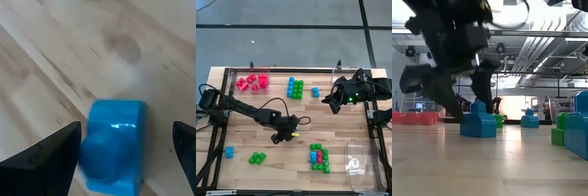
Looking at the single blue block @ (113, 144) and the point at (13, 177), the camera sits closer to the point at (13, 177).
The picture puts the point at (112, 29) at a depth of 14.8 centimeters.
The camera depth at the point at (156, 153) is 12.9 centimeters.
